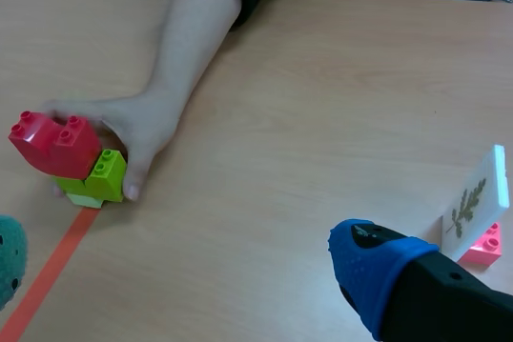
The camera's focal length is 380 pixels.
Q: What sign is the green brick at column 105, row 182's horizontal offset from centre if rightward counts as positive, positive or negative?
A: negative
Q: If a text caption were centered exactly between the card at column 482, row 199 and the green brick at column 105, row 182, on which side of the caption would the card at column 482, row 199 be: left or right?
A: right
